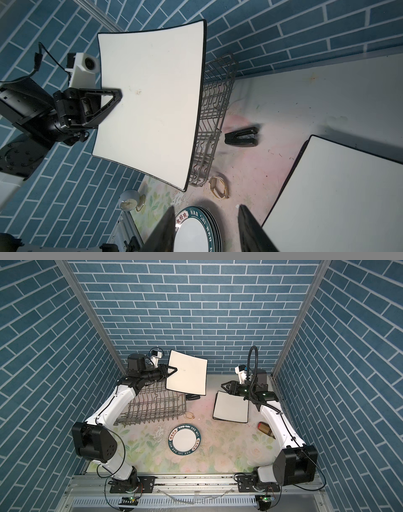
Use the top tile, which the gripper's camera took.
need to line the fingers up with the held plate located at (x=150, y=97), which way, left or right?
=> left
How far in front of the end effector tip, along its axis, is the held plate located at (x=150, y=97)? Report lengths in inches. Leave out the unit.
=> 6.1
